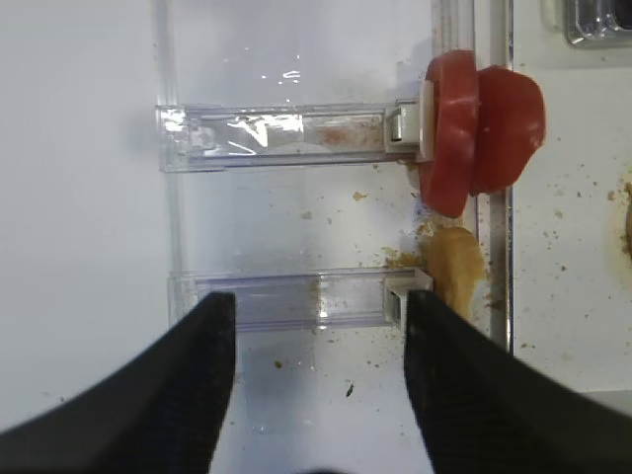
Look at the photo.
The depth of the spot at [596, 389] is 30.7 centimeters.
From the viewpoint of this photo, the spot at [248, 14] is 28.9 centimeters away.
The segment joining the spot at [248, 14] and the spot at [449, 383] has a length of 25.9 centimeters.
